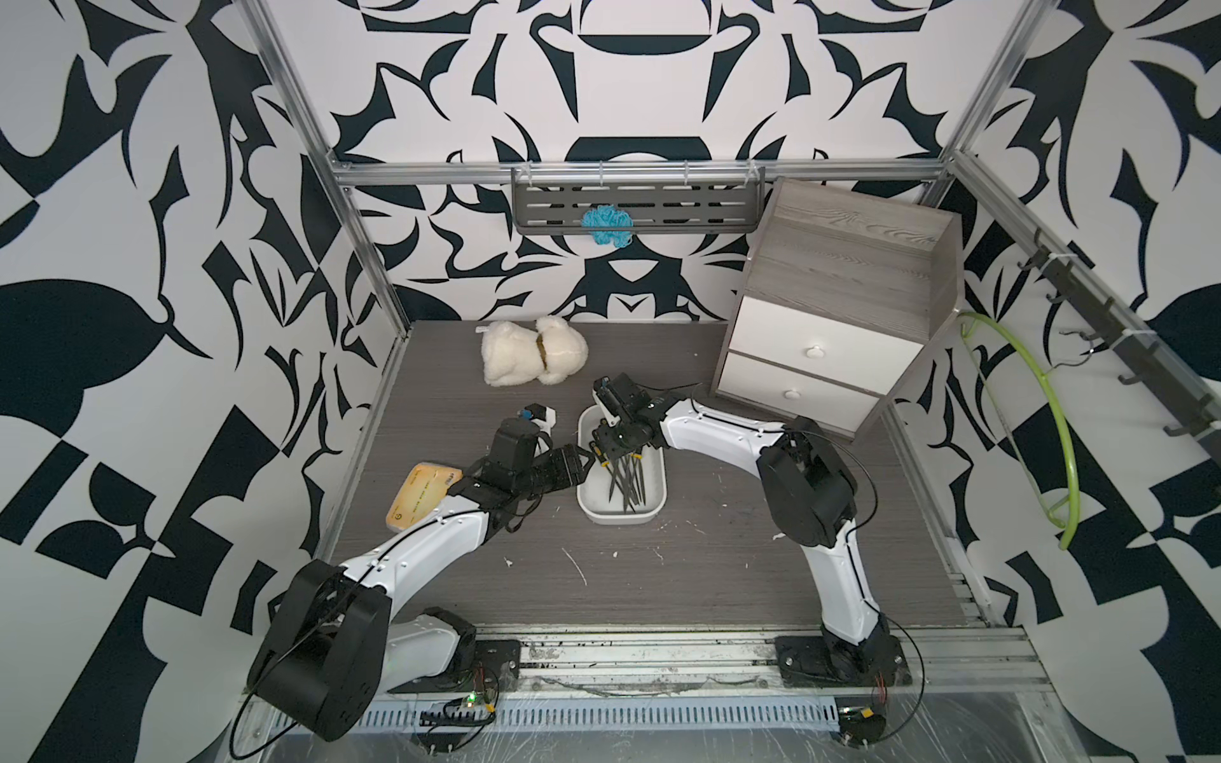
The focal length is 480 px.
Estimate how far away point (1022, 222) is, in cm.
75.8
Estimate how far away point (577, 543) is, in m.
0.878
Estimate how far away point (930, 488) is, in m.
1.006
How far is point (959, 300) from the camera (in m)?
0.717
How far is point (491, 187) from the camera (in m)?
0.986
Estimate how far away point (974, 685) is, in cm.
73.9
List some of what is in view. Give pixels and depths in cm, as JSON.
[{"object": "teal crumpled cloth", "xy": [601, 215], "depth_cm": 92.3}, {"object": "aluminium cage frame", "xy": [341, 173], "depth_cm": 92.6}, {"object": "green hoop tube", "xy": [969, 315], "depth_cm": 87.3}, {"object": "white plush toy animal", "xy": [512, 354], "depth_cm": 101.0}, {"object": "grey white drawer cabinet", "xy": [839, 297], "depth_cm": 83.2}]
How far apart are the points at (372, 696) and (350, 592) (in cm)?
9.7
